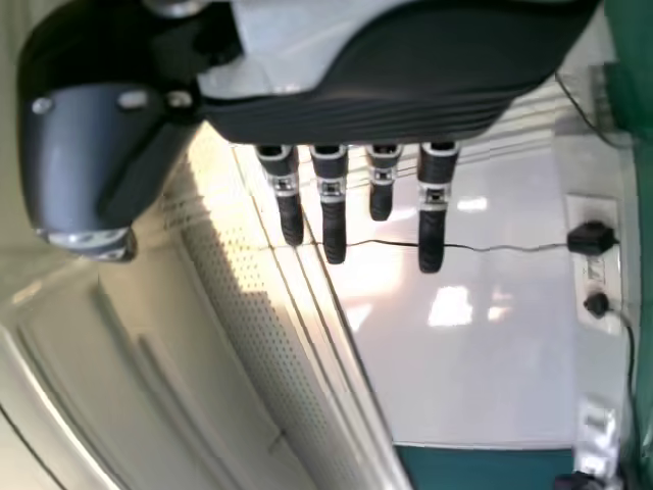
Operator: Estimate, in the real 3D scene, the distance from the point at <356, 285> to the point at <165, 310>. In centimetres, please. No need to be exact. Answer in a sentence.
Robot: The direct distance between the point at <356, 285> and the point at <165, 310> works out to 44 cm.
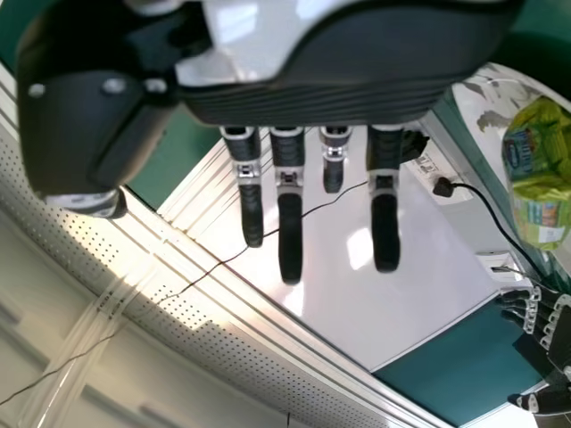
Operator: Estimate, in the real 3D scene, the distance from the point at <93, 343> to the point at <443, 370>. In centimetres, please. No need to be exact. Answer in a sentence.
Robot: The direct distance between the point at <93, 343> and the point at <443, 370> works out to 104 cm.
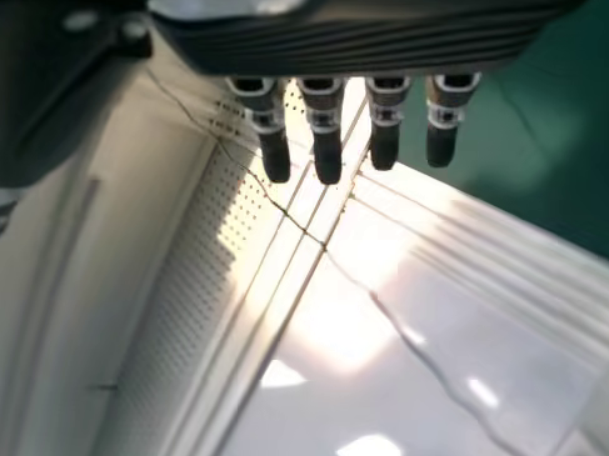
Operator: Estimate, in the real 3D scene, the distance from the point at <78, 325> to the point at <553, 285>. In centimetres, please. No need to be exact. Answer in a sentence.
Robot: The direct distance between the point at <78, 325> and the point at <553, 285> works out to 87 cm.
